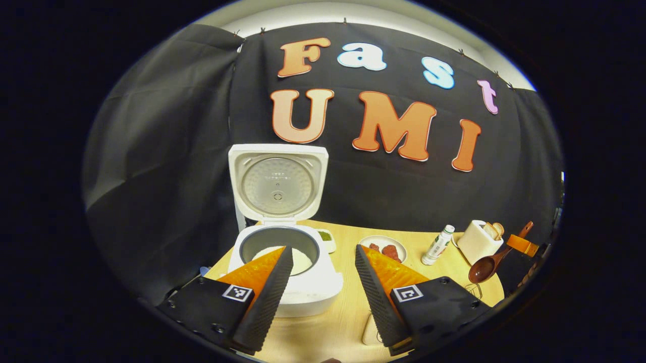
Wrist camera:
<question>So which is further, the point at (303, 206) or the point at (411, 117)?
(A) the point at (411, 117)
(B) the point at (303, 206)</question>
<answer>A</answer>
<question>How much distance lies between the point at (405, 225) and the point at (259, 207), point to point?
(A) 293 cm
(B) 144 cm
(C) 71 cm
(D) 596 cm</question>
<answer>C</answer>
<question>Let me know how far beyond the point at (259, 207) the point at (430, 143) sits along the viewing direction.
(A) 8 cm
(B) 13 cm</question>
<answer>B</answer>
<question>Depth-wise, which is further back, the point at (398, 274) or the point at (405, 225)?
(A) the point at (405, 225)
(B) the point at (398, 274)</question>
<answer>A</answer>
